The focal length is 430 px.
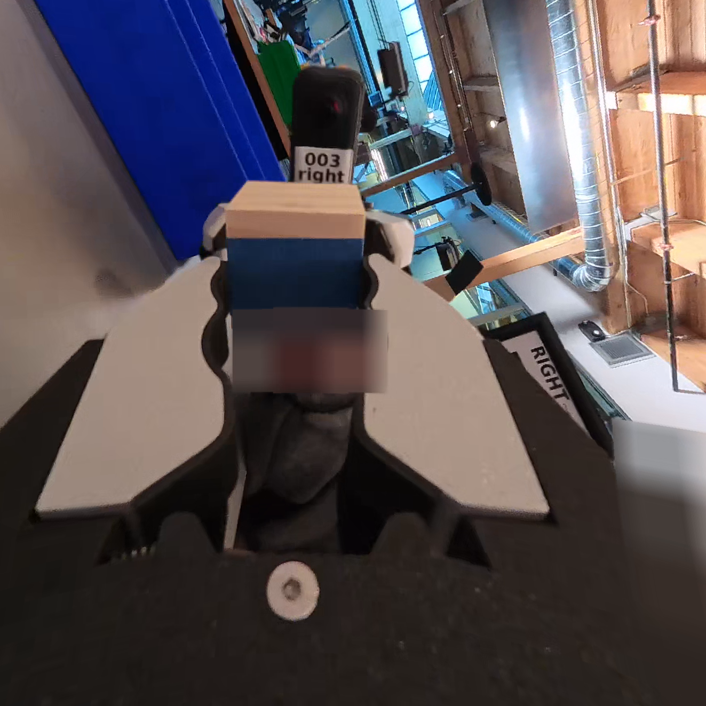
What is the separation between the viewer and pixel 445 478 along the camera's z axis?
0.071 metres

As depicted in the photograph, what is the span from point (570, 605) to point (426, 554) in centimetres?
1.7

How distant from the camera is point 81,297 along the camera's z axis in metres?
0.256

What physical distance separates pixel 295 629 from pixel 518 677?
2.2cm

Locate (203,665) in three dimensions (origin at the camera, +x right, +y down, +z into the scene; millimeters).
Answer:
(-16, 31, 47)

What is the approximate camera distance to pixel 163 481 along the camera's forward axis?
2.55 inches

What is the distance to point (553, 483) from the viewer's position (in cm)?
7.2

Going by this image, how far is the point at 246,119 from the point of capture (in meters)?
0.491

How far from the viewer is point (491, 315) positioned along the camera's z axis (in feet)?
16.876

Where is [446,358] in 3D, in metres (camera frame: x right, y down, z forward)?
(0.018, 0.000, 0.092)

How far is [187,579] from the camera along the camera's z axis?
52mm

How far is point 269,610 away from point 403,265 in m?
0.138

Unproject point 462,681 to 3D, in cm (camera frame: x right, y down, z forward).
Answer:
(1.0, 3.1, 5.0)

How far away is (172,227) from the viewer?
376 millimetres

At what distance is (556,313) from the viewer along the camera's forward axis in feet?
16.211
